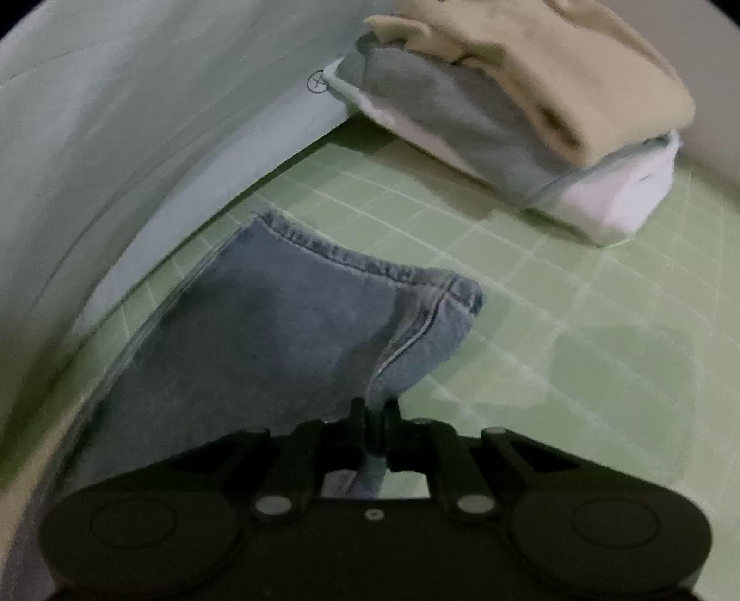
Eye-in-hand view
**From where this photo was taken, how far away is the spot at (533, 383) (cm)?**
Estimated at 15.8 cm.

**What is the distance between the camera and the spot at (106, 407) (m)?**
I'd estimate 0.195 m.

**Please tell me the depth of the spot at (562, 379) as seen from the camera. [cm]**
15.5 cm from the camera.

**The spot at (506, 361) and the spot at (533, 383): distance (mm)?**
About 19 mm.

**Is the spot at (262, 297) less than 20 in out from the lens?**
yes

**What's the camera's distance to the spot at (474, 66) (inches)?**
The depth is 7.6 in.

